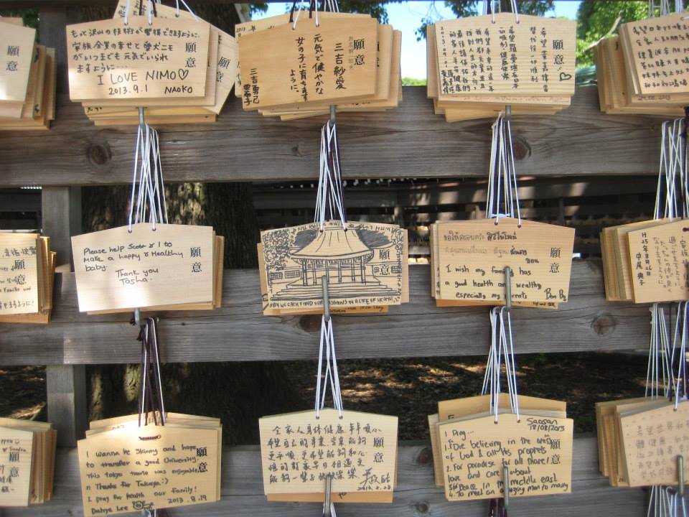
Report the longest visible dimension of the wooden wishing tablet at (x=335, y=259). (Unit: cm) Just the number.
14.8
